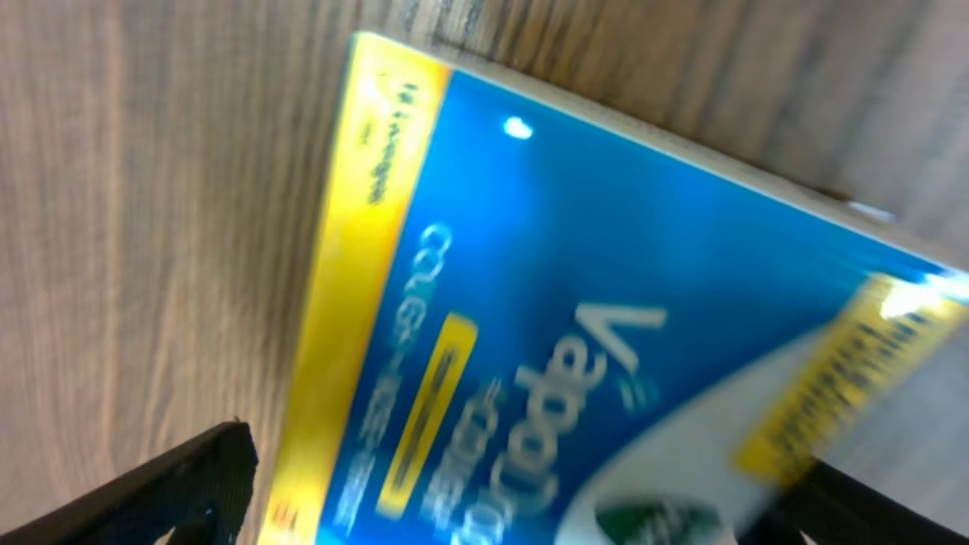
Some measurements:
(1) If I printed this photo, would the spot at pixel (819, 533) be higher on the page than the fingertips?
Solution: No.
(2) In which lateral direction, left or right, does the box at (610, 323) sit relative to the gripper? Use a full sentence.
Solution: In this image, the box at (610, 323) sits on the gripper's right.
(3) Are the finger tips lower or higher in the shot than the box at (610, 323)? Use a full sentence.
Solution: The finger tips are lower in the shot.
